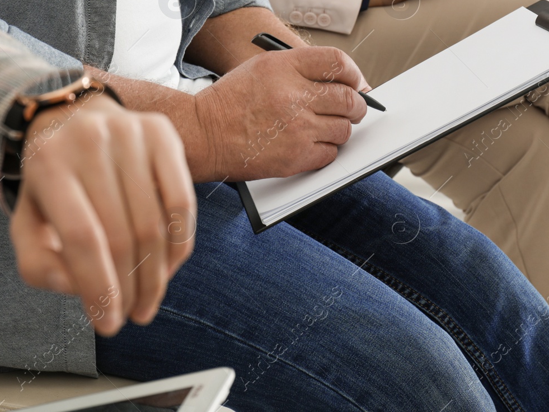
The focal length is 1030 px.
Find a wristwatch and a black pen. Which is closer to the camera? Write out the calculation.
Wristwatch: at (28, 116), depth ≈ 49.2 cm
Black pen: at (282, 47), depth ≈ 84.4 cm
Comparison: 49.2 < 84.4
Closer: wristwatch
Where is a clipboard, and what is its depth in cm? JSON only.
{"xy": [544, 19], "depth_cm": 82.1}
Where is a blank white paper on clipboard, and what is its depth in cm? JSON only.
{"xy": [431, 107], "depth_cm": 76.0}
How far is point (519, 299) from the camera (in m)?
0.784
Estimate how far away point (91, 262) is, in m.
0.460
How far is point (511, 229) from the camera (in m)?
1.011
